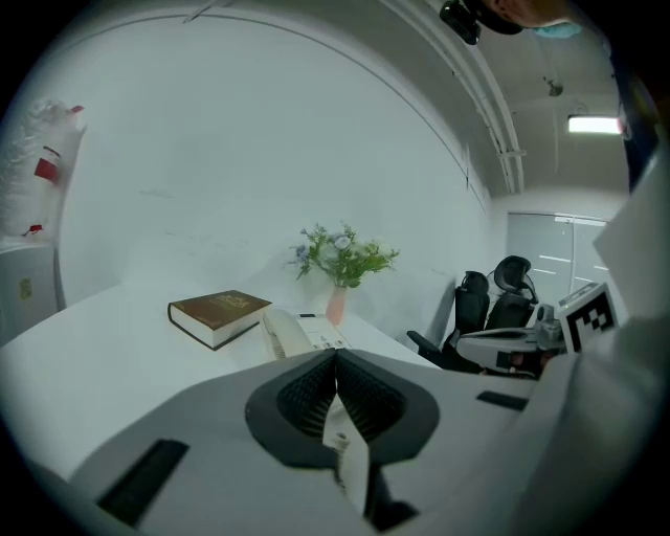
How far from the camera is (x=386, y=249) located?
394 millimetres

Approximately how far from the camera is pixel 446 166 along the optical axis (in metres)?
0.99

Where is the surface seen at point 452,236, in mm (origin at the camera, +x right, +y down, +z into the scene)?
(994, -280, 1130)

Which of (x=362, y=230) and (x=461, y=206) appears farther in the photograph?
(x=461, y=206)

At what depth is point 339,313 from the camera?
0.51 m

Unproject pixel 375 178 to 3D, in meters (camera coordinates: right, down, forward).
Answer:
(0.195, -0.429, 0.674)

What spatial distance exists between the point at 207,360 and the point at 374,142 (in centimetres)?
98.2

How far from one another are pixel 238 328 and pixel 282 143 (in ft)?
1.96

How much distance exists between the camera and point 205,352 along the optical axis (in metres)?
0.22

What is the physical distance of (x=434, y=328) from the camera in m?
1.20

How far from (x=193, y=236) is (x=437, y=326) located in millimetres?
1696

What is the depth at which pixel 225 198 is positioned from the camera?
417 millimetres

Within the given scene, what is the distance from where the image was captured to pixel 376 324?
0.81 meters

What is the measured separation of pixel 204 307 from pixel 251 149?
1.661 feet

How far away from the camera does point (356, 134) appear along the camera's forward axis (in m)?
0.59

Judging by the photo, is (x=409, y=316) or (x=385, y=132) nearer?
(x=385, y=132)

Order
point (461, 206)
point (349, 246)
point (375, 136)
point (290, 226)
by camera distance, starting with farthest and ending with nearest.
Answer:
point (461, 206)
point (375, 136)
point (290, 226)
point (349, 246)

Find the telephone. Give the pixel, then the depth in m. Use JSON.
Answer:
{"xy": [296, 332], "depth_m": 0.245}
